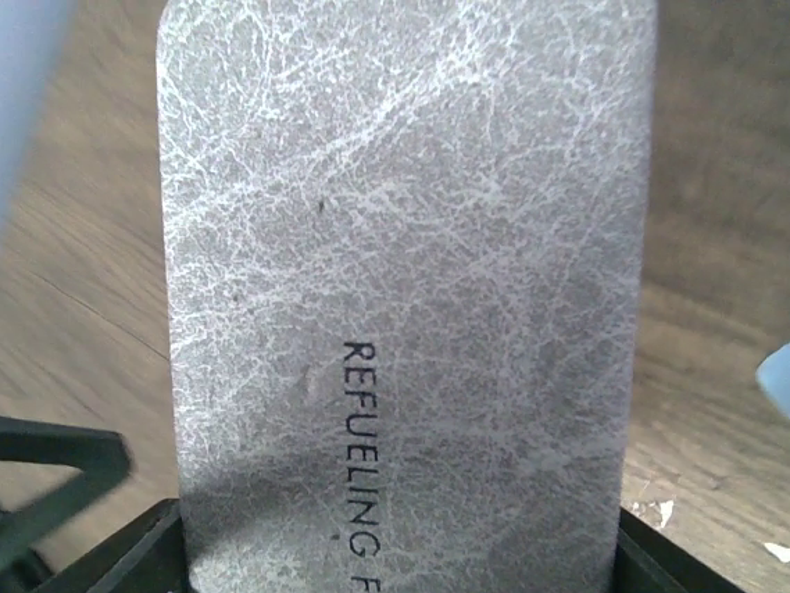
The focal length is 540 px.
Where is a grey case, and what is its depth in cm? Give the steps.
Pixel: (403, 181)
Edges: (171, 333), (633, 333)
Apparent span = 633 - 171 = 462 px
Actual span ~ 6.2 cm
Depth = focal length * actual span / apparent span = 540 * 6.2 / 462 = 7.2 cm
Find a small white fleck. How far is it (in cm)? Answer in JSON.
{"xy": [786, 554], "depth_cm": 18.7}
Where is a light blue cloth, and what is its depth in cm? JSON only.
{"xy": [789, 375], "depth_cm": 18.0}
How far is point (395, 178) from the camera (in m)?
0.068
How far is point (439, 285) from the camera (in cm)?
6.9
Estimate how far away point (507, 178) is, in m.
0.066
